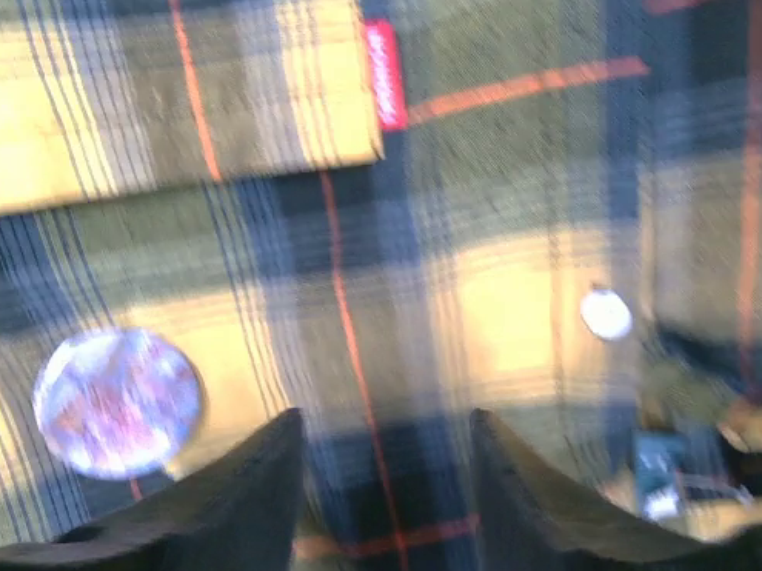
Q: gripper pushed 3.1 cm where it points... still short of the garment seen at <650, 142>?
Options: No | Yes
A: Yes
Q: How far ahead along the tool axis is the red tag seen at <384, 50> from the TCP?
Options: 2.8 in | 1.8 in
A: 2.8 in
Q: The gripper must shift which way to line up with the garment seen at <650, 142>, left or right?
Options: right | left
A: right
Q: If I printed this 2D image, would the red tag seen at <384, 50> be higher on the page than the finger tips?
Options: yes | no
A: yes
